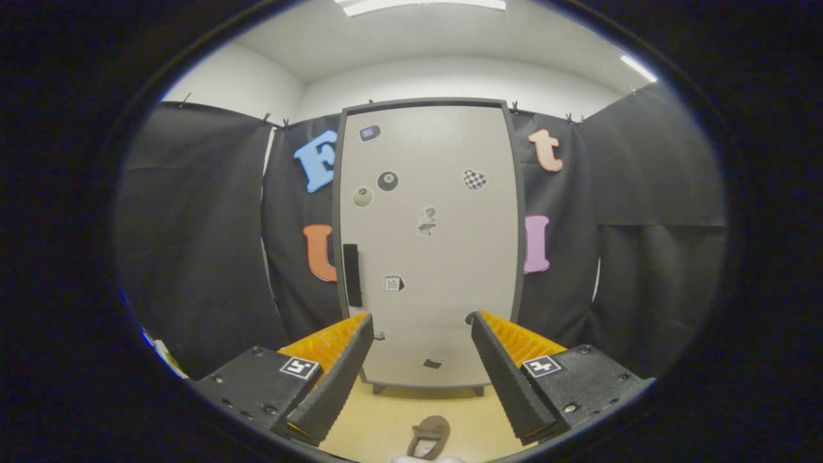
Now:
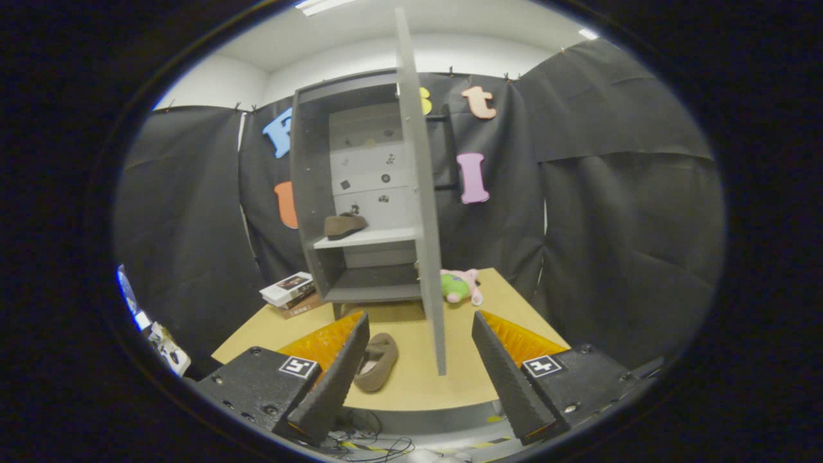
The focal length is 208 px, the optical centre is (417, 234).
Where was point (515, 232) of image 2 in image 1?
[566, 300]
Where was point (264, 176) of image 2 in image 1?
[292, 211]
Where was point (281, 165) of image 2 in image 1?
[313, 203]
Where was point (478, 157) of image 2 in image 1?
[544, 220]
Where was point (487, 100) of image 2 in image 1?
[554, 148]
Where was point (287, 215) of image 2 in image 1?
[316, 262]
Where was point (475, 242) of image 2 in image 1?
[525, 312]
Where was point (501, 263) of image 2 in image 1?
[545, 329]
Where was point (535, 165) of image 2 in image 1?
[595, 228]
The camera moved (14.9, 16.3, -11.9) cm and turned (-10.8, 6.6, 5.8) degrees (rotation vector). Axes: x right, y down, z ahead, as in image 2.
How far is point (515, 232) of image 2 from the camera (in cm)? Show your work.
In image 1: (566, 300)
Lens distortion: too large to triangulate
Estimated depth ~ 106.9 cm
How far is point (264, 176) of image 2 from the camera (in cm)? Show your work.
In image 1: (292, 211)
Lens distortion: too large to triangulate
Estimated depth ~ 92.3 cm
